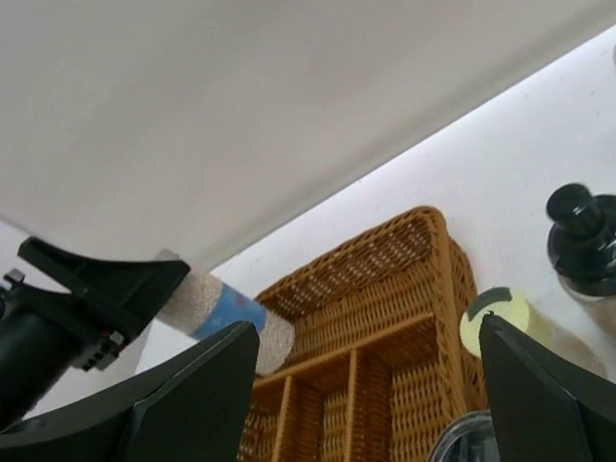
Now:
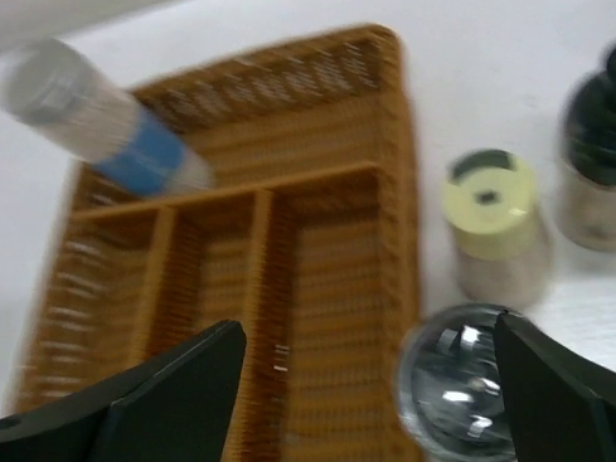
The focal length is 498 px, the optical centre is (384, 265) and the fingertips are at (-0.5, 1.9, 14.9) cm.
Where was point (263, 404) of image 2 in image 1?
out of view
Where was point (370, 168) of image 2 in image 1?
[428, 317]
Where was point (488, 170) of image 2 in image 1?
[490, 304]
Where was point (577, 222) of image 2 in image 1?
[613, 332]
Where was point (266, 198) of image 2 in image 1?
[355, 356]
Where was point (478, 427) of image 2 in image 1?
out of view
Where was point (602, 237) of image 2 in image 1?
out of view
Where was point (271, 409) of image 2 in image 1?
out of view
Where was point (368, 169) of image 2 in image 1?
[427, 319]
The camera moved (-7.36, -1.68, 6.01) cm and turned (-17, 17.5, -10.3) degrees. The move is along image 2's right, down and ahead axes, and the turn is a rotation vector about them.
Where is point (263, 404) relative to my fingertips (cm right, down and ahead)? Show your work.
Same point in image 1: out of view, so can't triangulate
Depth by eye ≈ 31.2 cm
Right of the camera = (x − centre x) × depth / focal length = (263 − 384) × 31.2 / 498 = -7.6 cm
Down from the camera = (y − centre y) × depth / focal length = (404 − 265) × 31.2 / 498 = 8.7 cm
From the fingertips = (right, down, depth) − fingertips = (-7.6, 8.7, 31.2) − (-0.5, 1.9, 14.9) = (-7.1, 6.8, 16.3) cm
Would closing now pinch that exact spot? no
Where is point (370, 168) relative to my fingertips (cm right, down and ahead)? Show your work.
Same point in image 1: (428, 317)
Lens distortion: small
Without the rotation = (428, 317) rotated by (17, -17.5, 10.3) degrees = (277, 160)
Parallax in x = 277 − 370 = -93 px
Pixels from centre = 277 − 384 = -107 px
Depth = (focal length × move right − pixels from centre × move ahead) / parallax = (498 × (-7.36) − (-107) × 6.01) / (-93) = (-3665.28 − (-643.07)) / (-93) = -3022.21 / (-93) = 32.5 cm
Right of the camera = (x − centre x) × depth / focal length = (370 − 384) × 32.5 / 498 = -0.9 cm
Down from the camera = (y − centre y) × depth / focal length = (168 − 265) × 32.5 / 498 = -6.3 cm
From the fingertips = (right, down, depth) − fingertips = (-0.9, -6.3, 32.5) − (-0.5, 1.9, 14.9) = (-0.4, -8.2, 17.6) cm
Would closing now pinch that exact spot? no
